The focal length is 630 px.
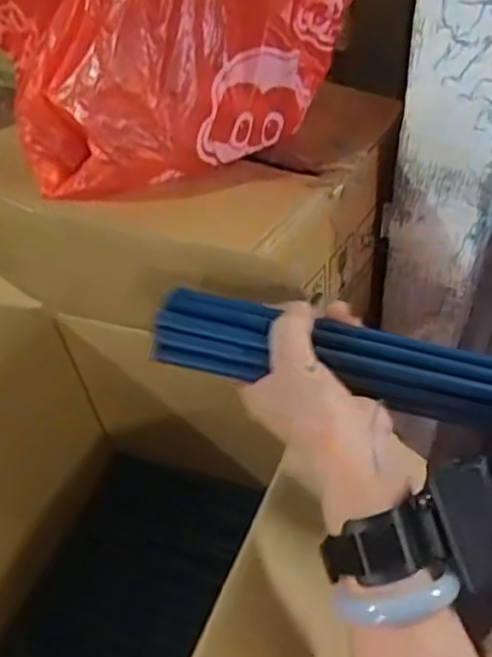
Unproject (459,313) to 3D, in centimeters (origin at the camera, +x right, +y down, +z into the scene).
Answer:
(26.3, -1.7, 74.2)

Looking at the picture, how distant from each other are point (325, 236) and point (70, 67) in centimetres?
26.5

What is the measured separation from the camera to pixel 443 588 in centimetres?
31.9

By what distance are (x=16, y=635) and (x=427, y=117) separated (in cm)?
65.0

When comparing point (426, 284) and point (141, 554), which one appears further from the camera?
point (426, 284)

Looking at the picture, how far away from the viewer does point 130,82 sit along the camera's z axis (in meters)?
0.552

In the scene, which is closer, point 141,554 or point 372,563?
point 372,563

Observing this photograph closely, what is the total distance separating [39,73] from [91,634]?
519 millimetres

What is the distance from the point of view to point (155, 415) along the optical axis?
25.36 inches

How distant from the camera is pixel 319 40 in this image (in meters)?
0.627

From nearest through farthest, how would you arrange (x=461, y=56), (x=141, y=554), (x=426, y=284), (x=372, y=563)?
1. (x=372, y=563)
2. (x=461, y=56)
3. (x=141, y=554)
4. (x=426, y=284)

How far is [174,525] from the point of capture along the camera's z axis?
0.672 metres

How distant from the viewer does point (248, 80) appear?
607mm

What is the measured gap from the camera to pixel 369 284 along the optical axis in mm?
763

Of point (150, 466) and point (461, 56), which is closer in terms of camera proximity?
point (461, 56)

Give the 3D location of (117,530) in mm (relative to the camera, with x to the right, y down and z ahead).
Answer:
(-133, 218, 684)

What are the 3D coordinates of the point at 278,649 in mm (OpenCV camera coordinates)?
(22, 203, 386)

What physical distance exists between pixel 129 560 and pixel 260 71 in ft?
1.646

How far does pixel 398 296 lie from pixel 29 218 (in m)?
0.429

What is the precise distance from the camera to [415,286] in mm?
750

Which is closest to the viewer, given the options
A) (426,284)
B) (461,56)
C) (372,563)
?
(372,563)

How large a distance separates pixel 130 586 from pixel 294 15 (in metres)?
0.575

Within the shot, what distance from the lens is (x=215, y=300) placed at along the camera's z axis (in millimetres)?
406
